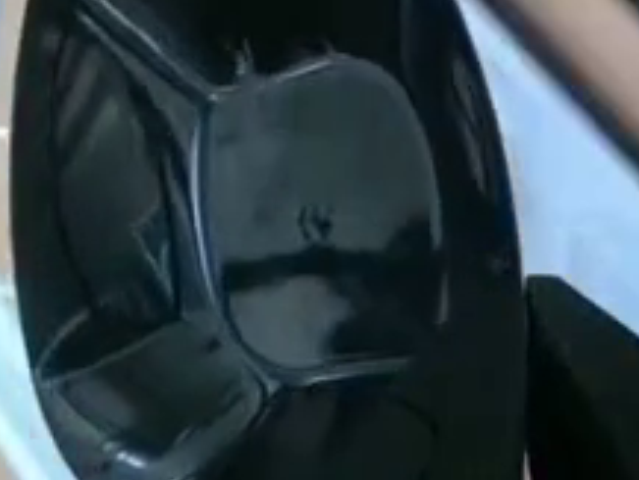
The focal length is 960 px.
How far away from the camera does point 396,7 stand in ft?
0.447

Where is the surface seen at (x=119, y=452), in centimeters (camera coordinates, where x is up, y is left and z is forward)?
(-3.0, 2.8, 14.2)

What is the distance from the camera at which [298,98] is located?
14.4 centimetres

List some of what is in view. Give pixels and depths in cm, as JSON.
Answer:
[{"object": "mini shaped plate", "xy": [260, 189], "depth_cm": 14.5}]

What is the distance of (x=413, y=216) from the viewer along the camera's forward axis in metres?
0.136

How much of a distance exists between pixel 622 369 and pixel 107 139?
0.318 ft

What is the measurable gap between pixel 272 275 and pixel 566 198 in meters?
0.072

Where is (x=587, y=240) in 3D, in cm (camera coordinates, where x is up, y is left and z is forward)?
(0.0, -5.3, 18.5)

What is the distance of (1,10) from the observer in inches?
9.15

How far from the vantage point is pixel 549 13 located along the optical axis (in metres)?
0.314

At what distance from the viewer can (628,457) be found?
6.5 cm

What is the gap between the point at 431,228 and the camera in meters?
0.136

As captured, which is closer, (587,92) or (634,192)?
(634,192)

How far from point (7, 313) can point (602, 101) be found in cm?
19.2

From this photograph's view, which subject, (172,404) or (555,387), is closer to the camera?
(555,387)

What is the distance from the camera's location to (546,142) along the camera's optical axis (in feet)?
0.613

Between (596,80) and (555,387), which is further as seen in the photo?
(596,80)
